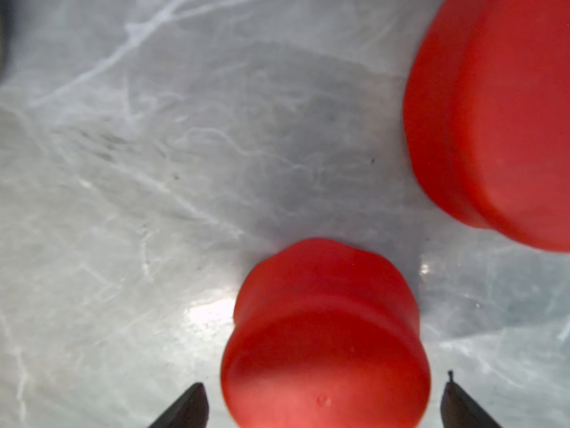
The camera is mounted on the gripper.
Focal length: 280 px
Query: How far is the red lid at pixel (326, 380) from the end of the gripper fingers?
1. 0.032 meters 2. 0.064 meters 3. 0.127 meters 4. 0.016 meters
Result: 4. 0.016 meters
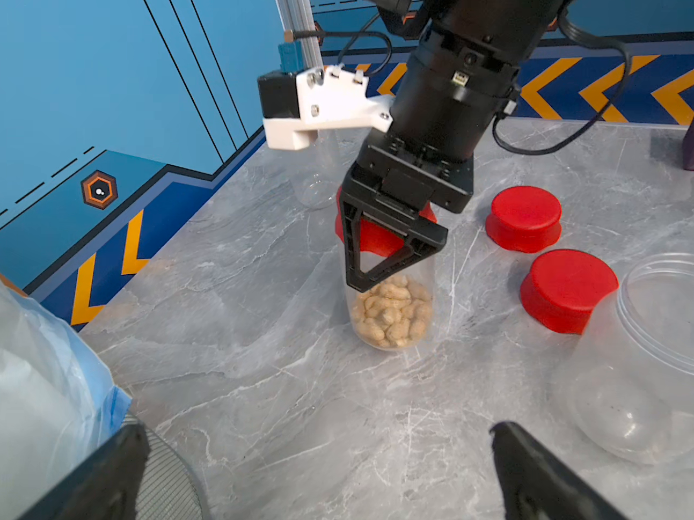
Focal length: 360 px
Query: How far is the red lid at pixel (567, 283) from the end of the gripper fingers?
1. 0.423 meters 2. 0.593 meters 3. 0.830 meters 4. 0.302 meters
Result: 4. 0.302 meters
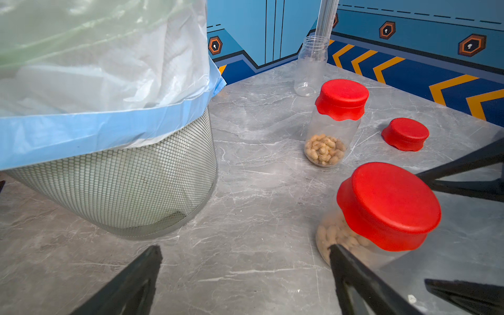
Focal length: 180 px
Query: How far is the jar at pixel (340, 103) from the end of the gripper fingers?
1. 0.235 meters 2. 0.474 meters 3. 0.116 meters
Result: 1. 0.235 meters
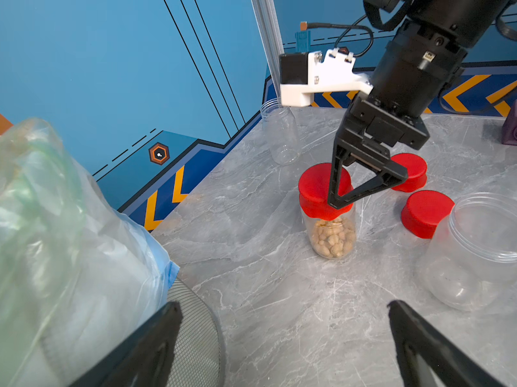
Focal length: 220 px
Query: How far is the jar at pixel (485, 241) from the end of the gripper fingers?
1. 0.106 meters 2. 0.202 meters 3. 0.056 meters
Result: 2. 0.202 meters
